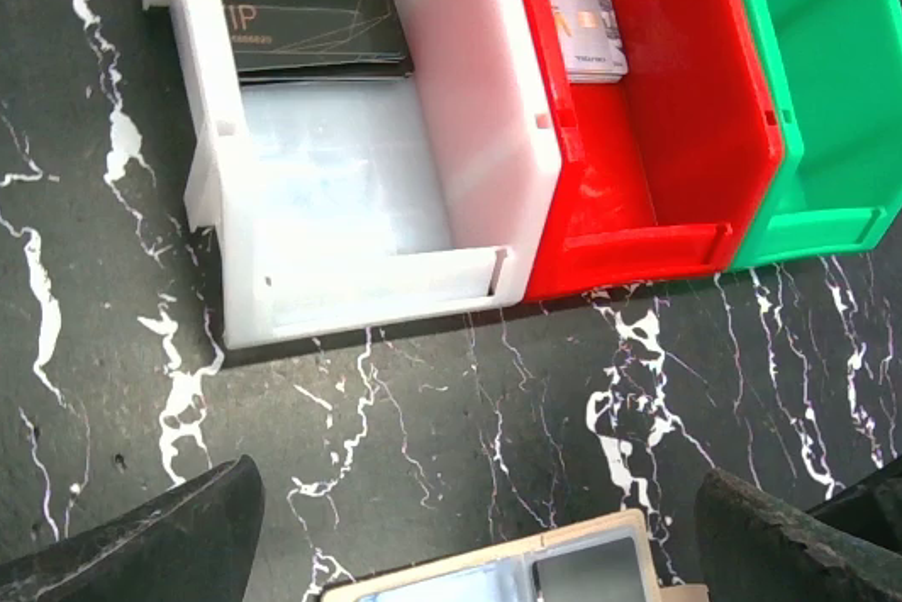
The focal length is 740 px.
Q1. How far must the fingertips go to be at the dark card at pixel x=314, y=26 in centimetres? Return JSON.
A1. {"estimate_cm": 23}

